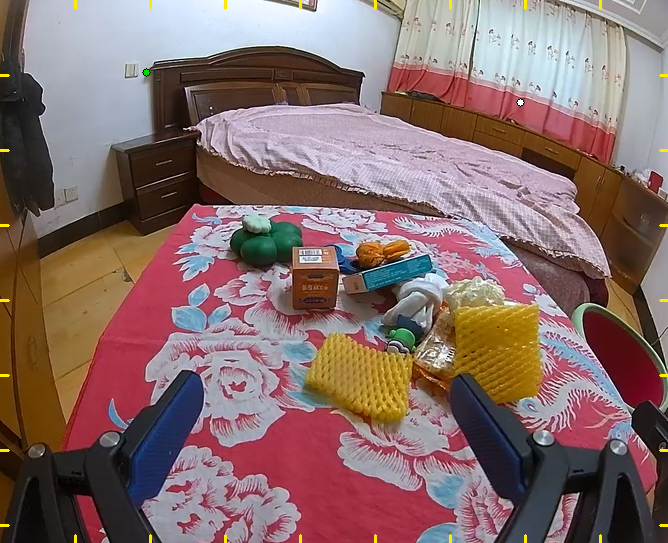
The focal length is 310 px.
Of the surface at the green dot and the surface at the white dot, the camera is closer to the surface at the green dot.
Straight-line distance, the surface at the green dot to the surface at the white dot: 333cm.
